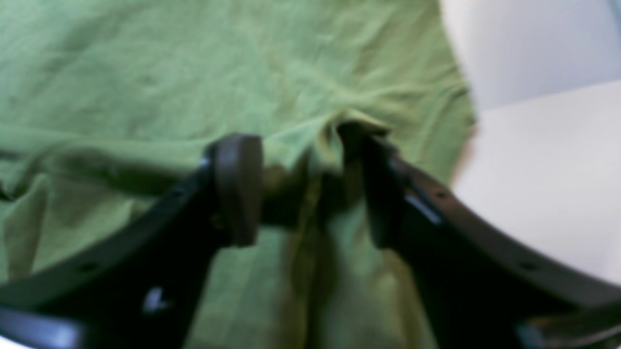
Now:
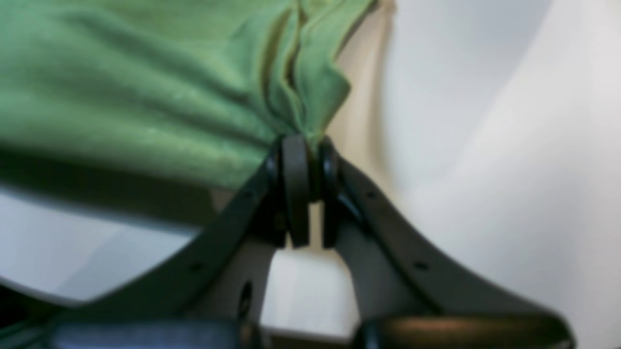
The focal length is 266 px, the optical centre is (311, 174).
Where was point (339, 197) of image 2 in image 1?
on the gripper
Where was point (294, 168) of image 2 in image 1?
moved
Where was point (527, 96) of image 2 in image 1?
out of view
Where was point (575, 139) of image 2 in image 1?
out of view
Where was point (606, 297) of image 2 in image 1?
out of view
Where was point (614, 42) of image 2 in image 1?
out of view
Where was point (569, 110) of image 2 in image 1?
out of view
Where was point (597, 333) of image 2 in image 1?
out of view
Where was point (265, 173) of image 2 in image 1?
on the gripper
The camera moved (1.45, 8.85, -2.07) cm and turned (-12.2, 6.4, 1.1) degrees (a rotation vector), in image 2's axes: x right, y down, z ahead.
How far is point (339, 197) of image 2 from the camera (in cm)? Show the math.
Same point in image 1: it moves with the camera, so can't triangulate
Depth ~ 8.8 cm
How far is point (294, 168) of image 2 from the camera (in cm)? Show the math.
Same point in image 1: it moved, so can't triangulate
Depth ~ 9.3 cm
